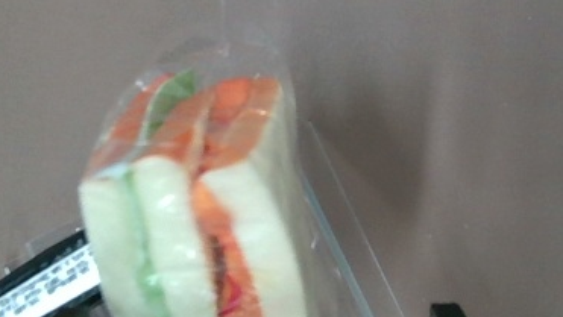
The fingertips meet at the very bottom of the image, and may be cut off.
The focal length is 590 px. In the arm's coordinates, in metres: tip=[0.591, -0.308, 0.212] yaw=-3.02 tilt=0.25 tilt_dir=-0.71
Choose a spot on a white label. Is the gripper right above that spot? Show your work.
White label: at (38, 291)
Spot straight below the gripper: (265, 310)
Offset right in the image ≈ -0.118 m
Offset up in the image ≈ -0.017 m (measured in the arm's xy plane; from this camera angle, the point appears above the landing spot)
Image right, in the arm's axes = (cos(yaw), sin(yaw)) = (cos(-3.02), sin(-3.02)) = (-0.993, -0.121)
Image up, in the arm's axes = (-sin(yaw), cos(yaw)) = (0.121, -0.993)
Move = offset right × image right + offset up × image up = -0.118 × (-0.993, -0.121) + (-0.017) × (0.121, -0.993) = (0.115, 0.031) m
Goal = tip + move = (0.591, -0.308) + (0.115, 0.031) = (0.706, -0.277) m
Length of the move = √(0.115² + 0.031²) = 0.119 m
Lined up (within 0.02 m)? 0.119 ≥ 0.02, so no
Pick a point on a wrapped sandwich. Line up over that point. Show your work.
Wrapped sandwich: at (213, 275)
Spot straight below the gripper: (265, 310)
Offset right in the image ≈ -0.005 m
Offset up in the image ≈ 0.015 m
Image right, in the arm's axes = (cos(yaw), sin(yaw)) = (cos(-3.02), sin(-3.02)) = (-0.993, -0.121)
Image up, in the arm's axes = (-sin(yaw), cos(yaw)) = (0.121, -0.993)
Move = offset right × image right + offset up × image up = -0.005 × (-0.993, -0.121) + 0.015 × (0.121, -0.993) = (0.007, -0.014) m
Goal = tip + move = (0.591, -0.308) + (0.007, -0.014) = (0.598, -0.322) m
Length of the move = √(0.007² + (-0.014)²) = 0.016 m
Already lined up (within 0.02 m)? 0.016 < 0.02, so yes
